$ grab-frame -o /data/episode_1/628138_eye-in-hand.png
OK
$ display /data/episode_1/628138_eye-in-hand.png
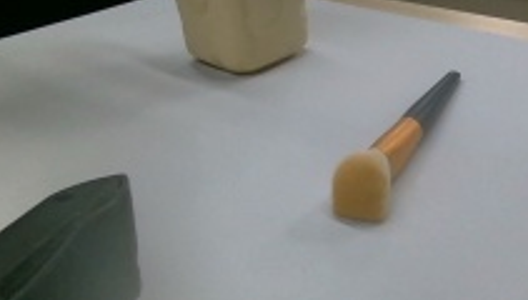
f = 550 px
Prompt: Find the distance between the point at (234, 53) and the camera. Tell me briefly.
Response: 41.2 centimeters from the camera.

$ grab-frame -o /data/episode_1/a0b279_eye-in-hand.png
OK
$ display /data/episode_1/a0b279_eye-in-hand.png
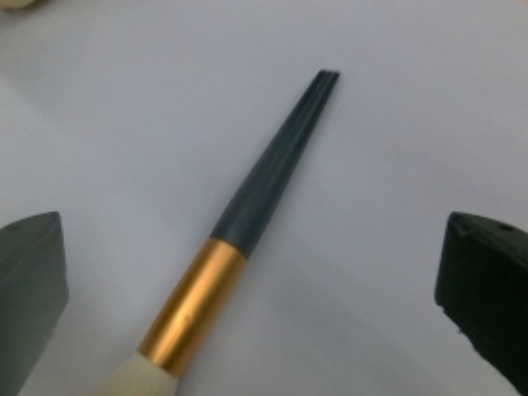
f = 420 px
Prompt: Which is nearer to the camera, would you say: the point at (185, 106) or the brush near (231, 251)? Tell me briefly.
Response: The brush near (231, 251) is nearer.

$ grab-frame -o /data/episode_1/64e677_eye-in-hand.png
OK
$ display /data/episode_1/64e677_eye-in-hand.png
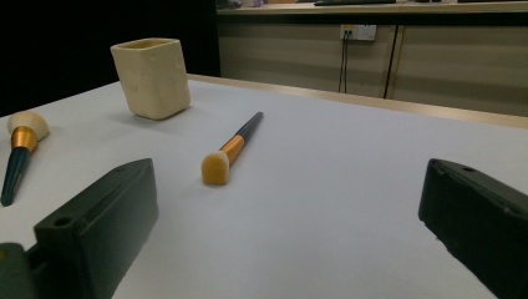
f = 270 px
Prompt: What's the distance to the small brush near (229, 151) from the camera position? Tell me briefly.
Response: That's 29.8 centimeters.

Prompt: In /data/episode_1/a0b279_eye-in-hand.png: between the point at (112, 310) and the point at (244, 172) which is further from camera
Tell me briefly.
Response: The point at (244, 172) is further.

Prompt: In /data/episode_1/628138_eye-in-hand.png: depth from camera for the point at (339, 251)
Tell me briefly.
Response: 23.8 centimeters, roughly.

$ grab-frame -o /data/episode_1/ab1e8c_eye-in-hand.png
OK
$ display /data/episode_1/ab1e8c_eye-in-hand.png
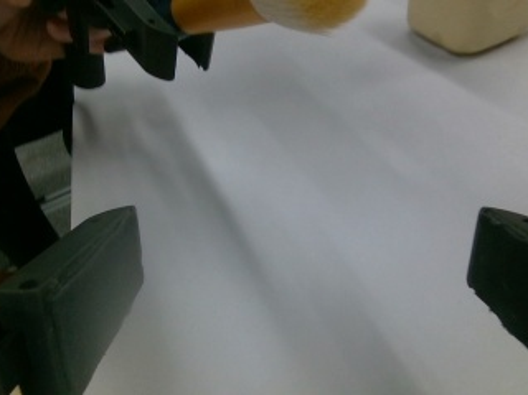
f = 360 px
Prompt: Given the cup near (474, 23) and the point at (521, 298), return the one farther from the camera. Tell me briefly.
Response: The cup near (474, 23) is further.

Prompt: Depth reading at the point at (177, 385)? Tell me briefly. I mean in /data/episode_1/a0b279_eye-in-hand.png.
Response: About 14.3 centimeters.

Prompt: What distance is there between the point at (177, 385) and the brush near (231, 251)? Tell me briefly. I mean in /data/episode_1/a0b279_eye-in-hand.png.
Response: approx 5.1 centimeters

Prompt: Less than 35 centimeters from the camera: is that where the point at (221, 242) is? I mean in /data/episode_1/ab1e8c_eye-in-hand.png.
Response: Yes

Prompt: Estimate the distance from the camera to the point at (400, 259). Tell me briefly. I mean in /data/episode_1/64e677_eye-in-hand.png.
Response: I'd estimate 18.8 centimeters.

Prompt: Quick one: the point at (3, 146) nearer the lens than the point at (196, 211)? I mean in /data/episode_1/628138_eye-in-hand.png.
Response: No

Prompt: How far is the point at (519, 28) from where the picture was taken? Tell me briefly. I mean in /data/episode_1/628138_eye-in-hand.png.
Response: Roughly 50.2 centimeters.

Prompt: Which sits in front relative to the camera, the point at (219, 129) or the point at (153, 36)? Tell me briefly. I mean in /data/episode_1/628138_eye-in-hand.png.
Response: Looks like the point at (219, 129).

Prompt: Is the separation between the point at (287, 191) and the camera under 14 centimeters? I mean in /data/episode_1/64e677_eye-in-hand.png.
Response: No

